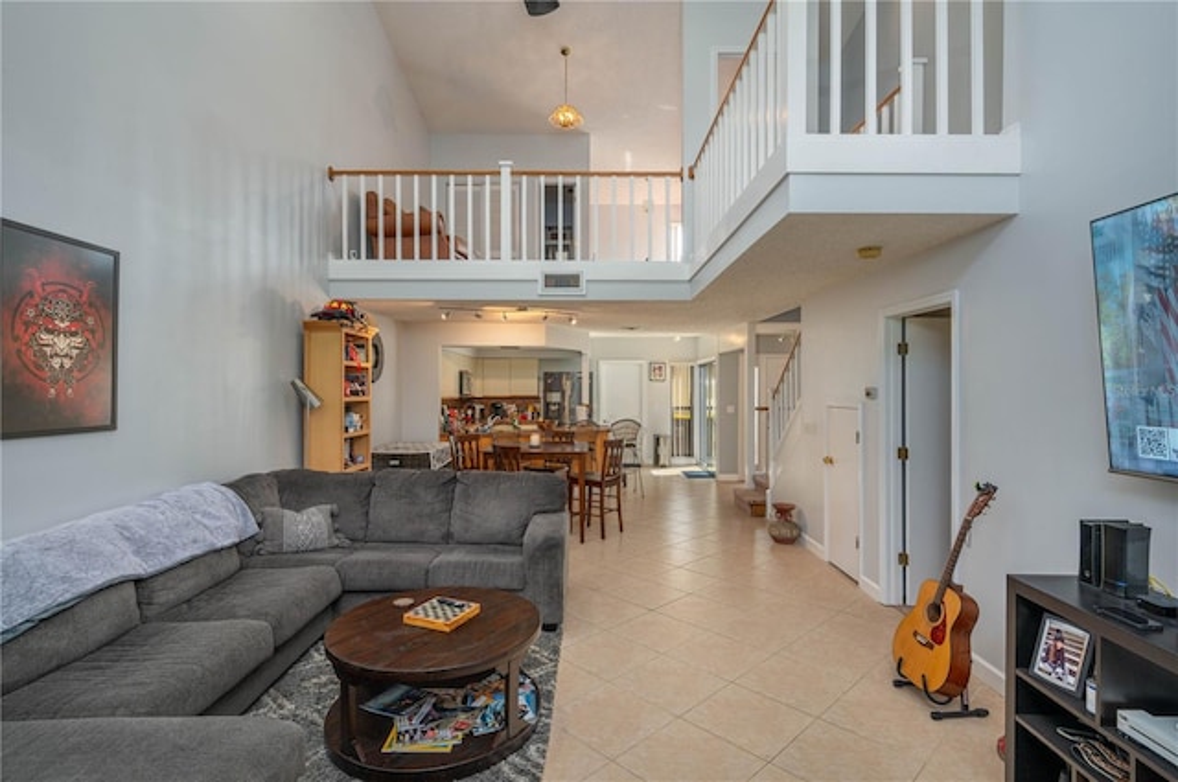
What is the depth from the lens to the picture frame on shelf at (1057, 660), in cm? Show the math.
Edge pixels: (1071, 623), (1053, 686)
Real size across the view ≈ 20.7 cm
Apparent size = √((1071 - 1053)² + (686 - 623)²) = 66 px
Focal length ≈ 570 px
Depth = focal length × real size / apparent size = 570 × 20.7 / 66 = 178.8 cm
